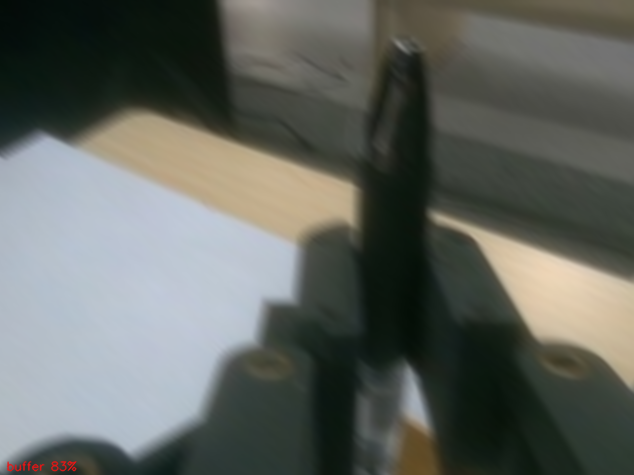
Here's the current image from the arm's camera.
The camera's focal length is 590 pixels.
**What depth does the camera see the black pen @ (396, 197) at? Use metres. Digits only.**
0.085

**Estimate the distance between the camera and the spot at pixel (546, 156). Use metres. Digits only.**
1.601

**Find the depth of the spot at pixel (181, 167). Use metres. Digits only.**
0.495

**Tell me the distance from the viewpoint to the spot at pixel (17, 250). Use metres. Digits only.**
0.399

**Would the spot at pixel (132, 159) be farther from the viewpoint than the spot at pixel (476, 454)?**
yes

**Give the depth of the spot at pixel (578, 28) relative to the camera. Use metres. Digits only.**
1.407

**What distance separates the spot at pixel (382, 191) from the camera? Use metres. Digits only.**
0.085

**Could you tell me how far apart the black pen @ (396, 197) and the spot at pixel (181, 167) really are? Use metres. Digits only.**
0.432

